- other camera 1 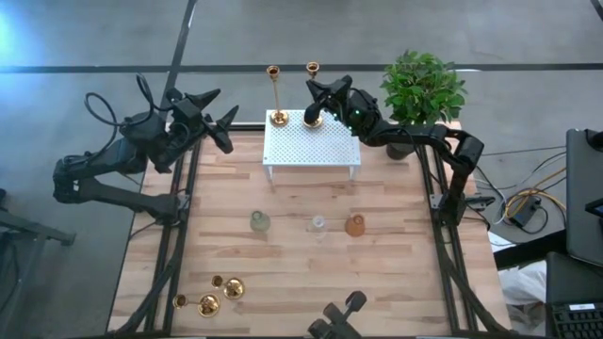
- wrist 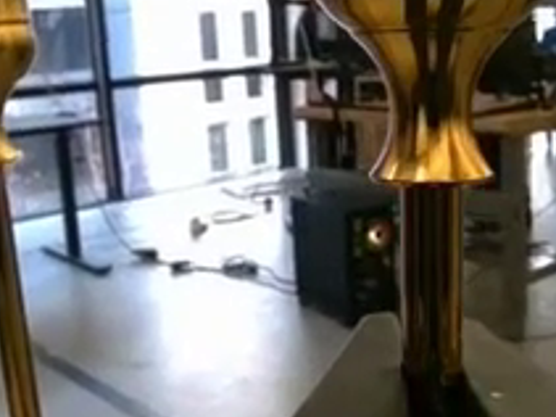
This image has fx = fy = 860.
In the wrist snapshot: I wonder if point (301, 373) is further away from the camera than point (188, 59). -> no
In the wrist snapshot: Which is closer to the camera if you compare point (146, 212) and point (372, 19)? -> point (372, 19)
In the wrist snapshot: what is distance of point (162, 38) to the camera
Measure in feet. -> 18.5 ft
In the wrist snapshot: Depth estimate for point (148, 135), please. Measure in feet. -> 18.5 ft
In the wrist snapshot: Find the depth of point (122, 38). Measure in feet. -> 18.1 ft
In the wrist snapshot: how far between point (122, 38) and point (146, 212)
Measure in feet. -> 3.6 ft
